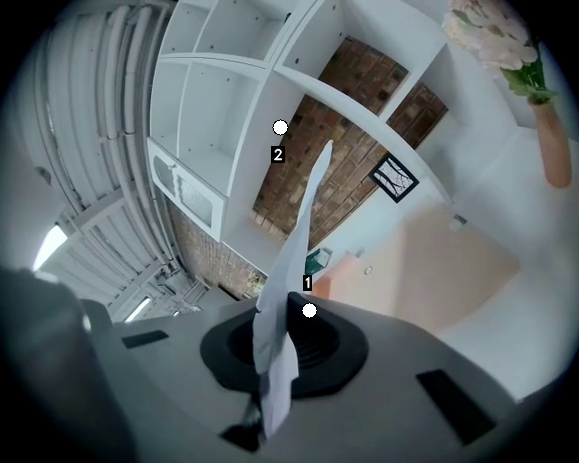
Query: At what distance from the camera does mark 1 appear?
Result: 7.9 centimeters.
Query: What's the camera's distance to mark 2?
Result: 42.4 centimeters.
